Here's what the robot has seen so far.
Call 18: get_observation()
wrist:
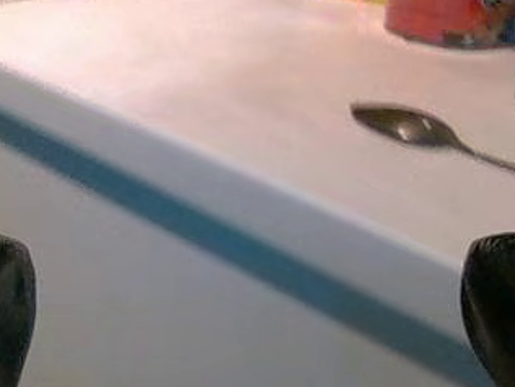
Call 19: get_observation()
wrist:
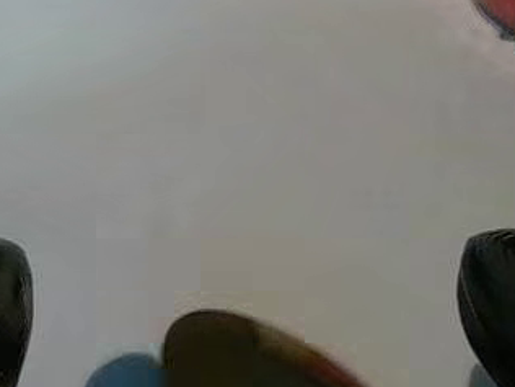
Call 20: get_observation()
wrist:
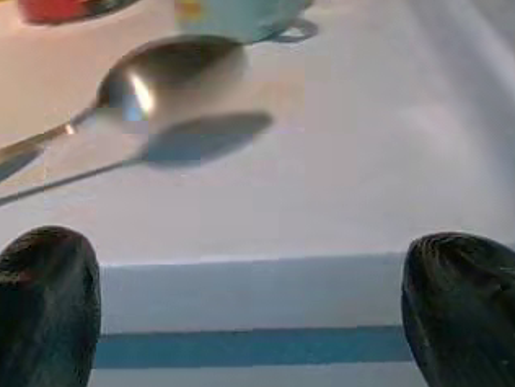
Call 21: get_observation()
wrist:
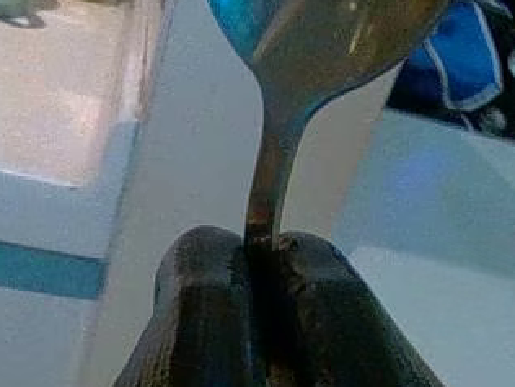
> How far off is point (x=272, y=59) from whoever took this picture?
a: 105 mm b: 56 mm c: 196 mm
a
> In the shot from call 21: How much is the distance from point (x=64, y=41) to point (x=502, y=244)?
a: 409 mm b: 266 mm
a
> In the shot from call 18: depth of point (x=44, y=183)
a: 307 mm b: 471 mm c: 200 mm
b
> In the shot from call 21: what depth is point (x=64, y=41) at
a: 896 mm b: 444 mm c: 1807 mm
b
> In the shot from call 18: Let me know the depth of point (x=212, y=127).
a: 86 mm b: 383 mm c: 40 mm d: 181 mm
b
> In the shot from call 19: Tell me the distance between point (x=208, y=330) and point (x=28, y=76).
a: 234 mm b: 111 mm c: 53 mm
b
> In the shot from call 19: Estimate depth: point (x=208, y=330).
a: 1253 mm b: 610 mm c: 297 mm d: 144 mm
d
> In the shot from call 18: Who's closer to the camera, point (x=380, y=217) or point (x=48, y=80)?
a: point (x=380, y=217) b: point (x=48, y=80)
a
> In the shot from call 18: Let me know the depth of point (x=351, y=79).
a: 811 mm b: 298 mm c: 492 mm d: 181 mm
c
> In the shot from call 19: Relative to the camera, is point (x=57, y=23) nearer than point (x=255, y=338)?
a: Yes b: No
b
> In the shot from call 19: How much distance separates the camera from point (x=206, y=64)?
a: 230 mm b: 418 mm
a
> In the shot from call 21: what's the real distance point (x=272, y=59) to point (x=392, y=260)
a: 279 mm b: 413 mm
b
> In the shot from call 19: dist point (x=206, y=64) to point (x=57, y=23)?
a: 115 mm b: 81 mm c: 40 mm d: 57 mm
d
